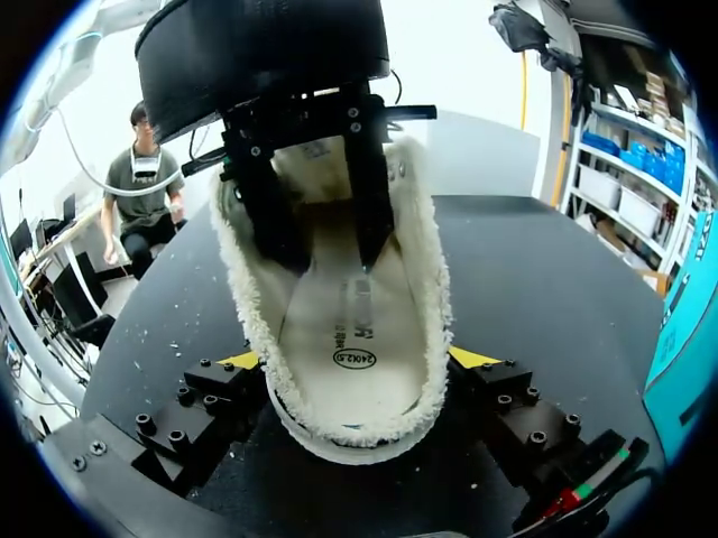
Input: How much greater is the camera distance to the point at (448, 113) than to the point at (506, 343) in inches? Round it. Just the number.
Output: 6
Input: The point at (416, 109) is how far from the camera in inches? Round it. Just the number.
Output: 4
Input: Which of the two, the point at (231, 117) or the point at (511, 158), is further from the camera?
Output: point at (511, 158)
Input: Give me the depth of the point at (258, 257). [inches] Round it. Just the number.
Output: 5
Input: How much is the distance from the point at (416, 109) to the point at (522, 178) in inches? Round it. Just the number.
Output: 17
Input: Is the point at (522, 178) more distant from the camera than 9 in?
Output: Yep.
